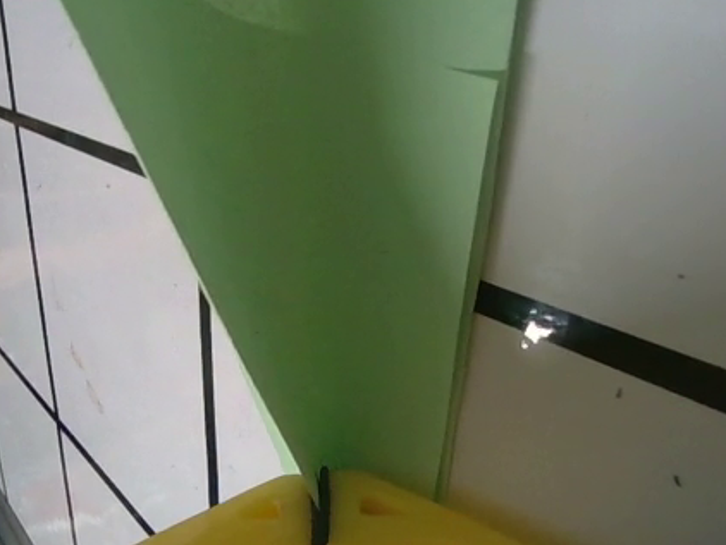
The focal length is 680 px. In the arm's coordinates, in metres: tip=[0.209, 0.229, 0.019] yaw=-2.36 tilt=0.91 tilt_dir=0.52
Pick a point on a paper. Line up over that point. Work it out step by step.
Paper: pixel (343, 153)
Going straight down, the gripper lands at: (374, 487)
Gap right in the picture ≈ 0.003 m
Gap up in the picture ≈ 0.049 m
Picture right, in the arm's axes = (cos(yaw), sin(yaw)) = (cos(-2.36), sin(-2.36)) = (-0.710, -0.704)
Picture up, in the arm's axes = (-sin(yaw), cos(yaw)) = (0.704, -0.710)
Move = gap right × picture right + gap up × picture up = 0.003 × (-0.710, -0.704) + 0.049 × (0.704, -0.710) = (0.032, -0.037) m
Target = tip + move = (0.209, 0.229) + (0.032, -0.037) = (0.241, 0.192) m
Length of the move = √(0.032² + (-0.037)²) = 0.049 m
Lined up to begin with (within 0.02 m)? 0.049 ≥ 0.02, so no
